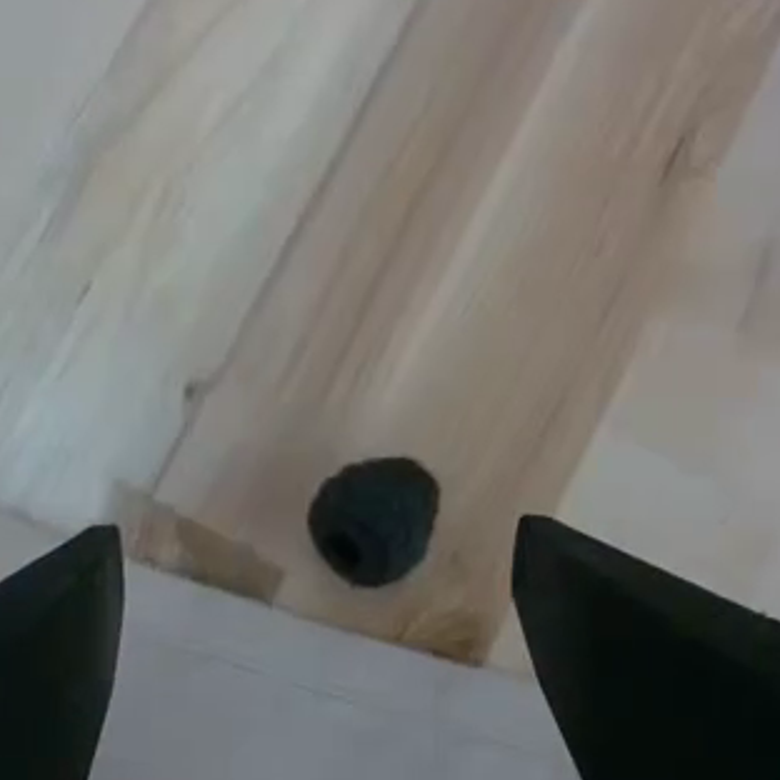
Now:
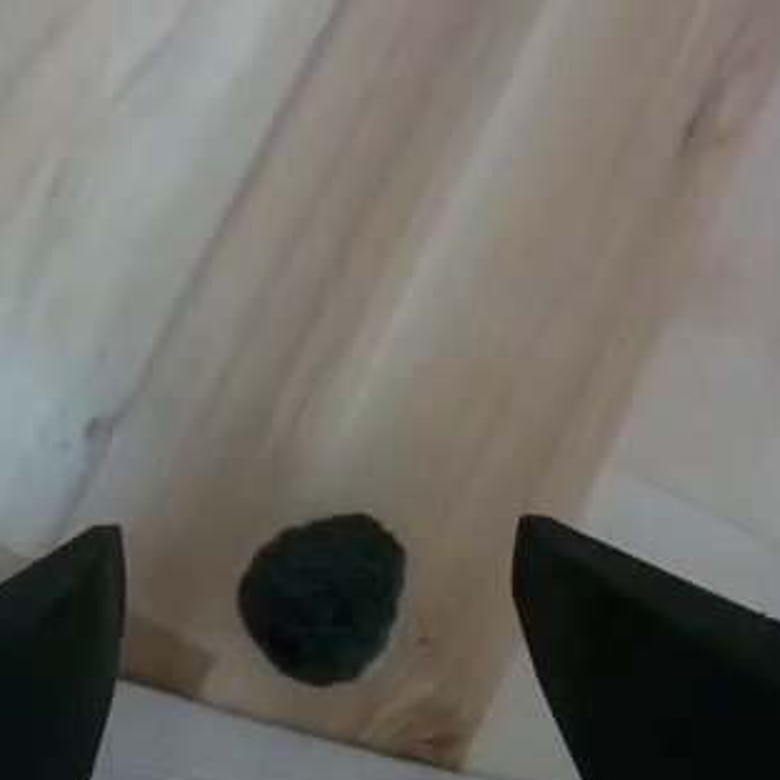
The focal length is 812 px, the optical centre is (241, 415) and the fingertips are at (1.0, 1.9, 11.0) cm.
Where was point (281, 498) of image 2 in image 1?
[342, 443]
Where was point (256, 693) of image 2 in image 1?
[319, 598]
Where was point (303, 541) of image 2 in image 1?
[360, 476]
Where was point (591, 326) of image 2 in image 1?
[589, 314]
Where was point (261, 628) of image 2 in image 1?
[325, 543]
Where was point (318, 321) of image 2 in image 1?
[371, 308]
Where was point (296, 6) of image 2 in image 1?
[354, 61]
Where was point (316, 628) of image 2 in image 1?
[369, 544]
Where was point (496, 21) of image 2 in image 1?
[512, 75]
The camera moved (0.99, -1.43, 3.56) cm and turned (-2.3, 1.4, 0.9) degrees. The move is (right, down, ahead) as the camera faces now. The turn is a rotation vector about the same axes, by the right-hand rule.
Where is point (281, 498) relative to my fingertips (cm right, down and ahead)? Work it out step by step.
Same point in image 1: (342, 443)
Lens distortion: small
Without the rotation = (342, 443) rotated by (2.3, -1.4, -0.9) degrees = (322, 409)
Disparity in y = 409 - 498 = -89 px
Pixels from centre = 409 - 415 = -6 px
Depth = (focal length · move down - pixels from centre · move ahead) / disparity = (812 · (-1.43) - (-6) · 3.56) / (-89) = (-1161.16 - (-21.36)) / (-89) = -1139.8 / (-89) = 12.8 cm
Right of the camera = (x - centre x) · depth / focal length = (281 - 241) · 12.8 / 812 = 0.6 cm
Down from the camera = (y - centre y) · depth / focal length = (498 - 415) · 12.8 / 812 = 1.3 cm
From the fingertips = (right, down, depth) - fingertips = (0.6, 1.3, 12.8) - (1.0, 1.9, 11.0) = (-0.4, -0.6, 1.8) cm
Between the fingers? no
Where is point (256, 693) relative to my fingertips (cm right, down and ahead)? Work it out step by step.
Same point in image 1: (319, 598)
Lens distortion: small
Without the rotation = (319, 598) rotated by (2.3, -1.4, -0.9) degrees = (301, 563)
Disparity in y = 563 - 693 = -130 px
Pixels from centre = 563 - 415 = 148 px
Depth = (focal length · move down - pixels from centre · move ahead) / disparity = (812 · (-1.43) - 148 · 3.56) / (-130) = (-1161.16 - 526.88) / (-130) = -1688.04 / (-130) = 13.0 cm
Right of the camera = (x - centre x) · depth / focal length = (256 - 241) · 13.0 / 812 = 0.2 cm
Down from the camera = (y - centre y) · depth / focal length = (693 - 415) · 13.0 / 812 = 4.5 cm
From the fingertips = (right, down, depth) - fingertips = (0.2, 4.5, 13.0) - (1.0, 1.9, 11.0) = (-0.8, 2.6, 2.0) cm
Between the fingers? no
